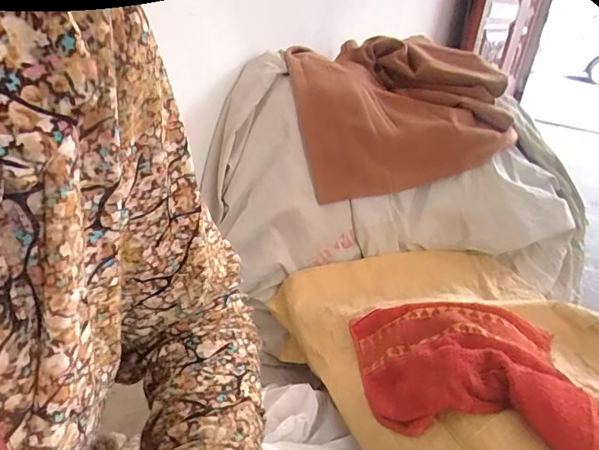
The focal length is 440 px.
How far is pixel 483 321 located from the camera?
62.2cm

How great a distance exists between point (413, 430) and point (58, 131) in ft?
1.677

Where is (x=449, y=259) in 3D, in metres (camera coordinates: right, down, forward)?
(0.320, 0.074, 0.947)

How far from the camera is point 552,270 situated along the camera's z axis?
3.342 ft

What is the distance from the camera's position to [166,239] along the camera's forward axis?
0.885 feet

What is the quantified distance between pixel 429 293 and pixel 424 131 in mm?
349

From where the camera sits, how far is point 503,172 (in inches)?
40.02

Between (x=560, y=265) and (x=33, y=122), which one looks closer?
(x=33, y=122)

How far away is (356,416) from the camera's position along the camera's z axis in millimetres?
585

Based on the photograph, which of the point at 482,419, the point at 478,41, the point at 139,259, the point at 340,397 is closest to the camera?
the point at 139,259

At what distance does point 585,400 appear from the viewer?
46.8 centimetres

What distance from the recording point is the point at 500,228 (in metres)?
0.978

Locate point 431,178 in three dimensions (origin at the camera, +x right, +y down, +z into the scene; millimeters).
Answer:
(278, -98, 936)

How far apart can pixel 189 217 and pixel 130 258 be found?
4.2cm

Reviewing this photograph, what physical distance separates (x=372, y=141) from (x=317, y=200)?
16.8 cm

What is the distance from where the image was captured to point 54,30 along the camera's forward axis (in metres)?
0.153

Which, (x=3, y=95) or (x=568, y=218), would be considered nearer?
(x=3, y=95)

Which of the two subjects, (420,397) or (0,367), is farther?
(420,397)

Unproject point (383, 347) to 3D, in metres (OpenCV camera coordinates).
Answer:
(0.121, 0.176, 0.640)

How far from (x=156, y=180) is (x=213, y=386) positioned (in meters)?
0.126

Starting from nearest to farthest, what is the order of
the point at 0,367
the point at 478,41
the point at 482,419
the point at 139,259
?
1. the point at 0,367
2. the point at 139,259
3. the point at 482,419
4. the point at 478,41

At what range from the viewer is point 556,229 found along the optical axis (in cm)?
101.4

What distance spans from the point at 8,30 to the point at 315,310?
2.191 ft
